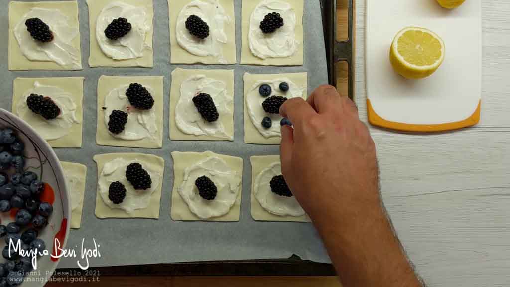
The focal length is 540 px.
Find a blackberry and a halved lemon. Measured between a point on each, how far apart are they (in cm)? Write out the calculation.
Blackberry: pixel (43, 106), depth ~ 58.0 cm
Halved lemon: pixel (417, 53), depth ~ 57.8 cm
Offset in the image plane ~ 40.3 cm
Depth offset = 58.0 - 57.8 = 0.2 cm
Straight-line distance = sqrt(offset in the image plane**2 + depth offset**2) = sqrt(40.3**2 + 0.2**2) = 40.3 cm
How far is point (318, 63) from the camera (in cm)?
60.1
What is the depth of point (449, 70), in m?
0.609
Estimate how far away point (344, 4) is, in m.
0.602
